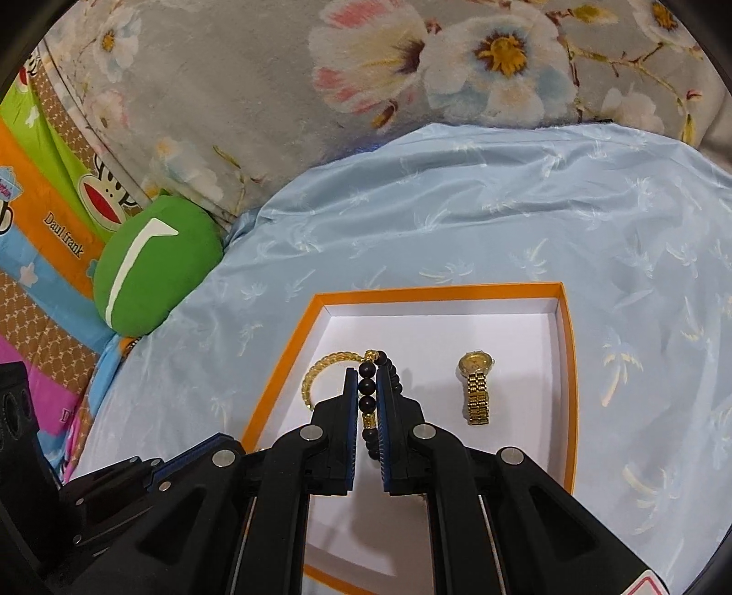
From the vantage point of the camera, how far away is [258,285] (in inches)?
14.86

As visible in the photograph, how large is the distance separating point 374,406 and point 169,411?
0.312 m

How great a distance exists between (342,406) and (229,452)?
0.041 meters

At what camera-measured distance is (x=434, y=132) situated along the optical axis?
0.311 m

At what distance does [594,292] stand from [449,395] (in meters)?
0.142

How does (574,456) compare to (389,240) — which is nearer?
(574,456)

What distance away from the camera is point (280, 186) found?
0.468 m

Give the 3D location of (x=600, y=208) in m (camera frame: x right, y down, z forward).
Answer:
(0.237, -0.101, 0.203)

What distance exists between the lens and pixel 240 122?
1.170 ft

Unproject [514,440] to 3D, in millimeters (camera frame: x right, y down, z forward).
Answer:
(85, 78, 137)

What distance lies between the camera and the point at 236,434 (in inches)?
8.66

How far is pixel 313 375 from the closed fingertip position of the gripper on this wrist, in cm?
11.1

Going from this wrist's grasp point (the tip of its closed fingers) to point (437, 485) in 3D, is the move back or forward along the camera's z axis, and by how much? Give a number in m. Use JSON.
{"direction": "back", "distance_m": 0.071}

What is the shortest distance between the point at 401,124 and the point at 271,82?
0.205 m

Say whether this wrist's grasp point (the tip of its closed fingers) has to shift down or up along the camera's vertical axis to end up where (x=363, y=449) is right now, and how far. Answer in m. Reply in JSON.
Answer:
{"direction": "down", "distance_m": 0.057}

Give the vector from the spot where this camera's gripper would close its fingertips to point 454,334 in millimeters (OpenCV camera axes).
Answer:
(63, -17, 75)

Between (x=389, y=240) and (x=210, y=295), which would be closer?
(x=389, y=240)

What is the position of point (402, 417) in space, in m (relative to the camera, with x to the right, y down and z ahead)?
(0.011, 0.036, 0.087)

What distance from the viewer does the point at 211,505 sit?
46mm

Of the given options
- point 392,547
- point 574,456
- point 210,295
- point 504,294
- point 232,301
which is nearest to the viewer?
point 574,456

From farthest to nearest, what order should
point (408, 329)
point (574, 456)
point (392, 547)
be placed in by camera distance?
point (408, 329) → point (392, 547) → point (574, 456)

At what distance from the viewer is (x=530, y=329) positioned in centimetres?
17.8

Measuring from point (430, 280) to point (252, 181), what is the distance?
1.346 ft

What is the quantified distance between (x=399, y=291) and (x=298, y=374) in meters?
0.108

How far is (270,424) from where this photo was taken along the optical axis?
19.9 cm

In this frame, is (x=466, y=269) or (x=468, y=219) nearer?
(x=466, y=269)

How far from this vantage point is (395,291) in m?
0.220
